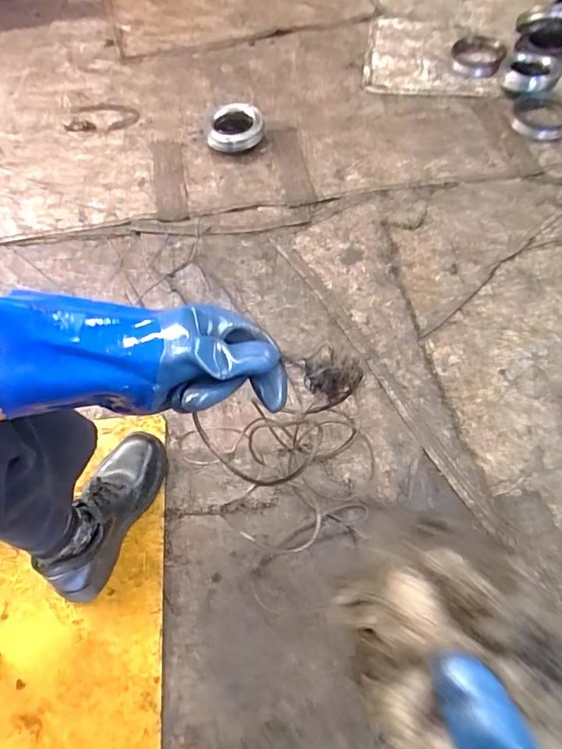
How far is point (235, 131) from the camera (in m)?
1.20
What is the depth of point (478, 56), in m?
1.34
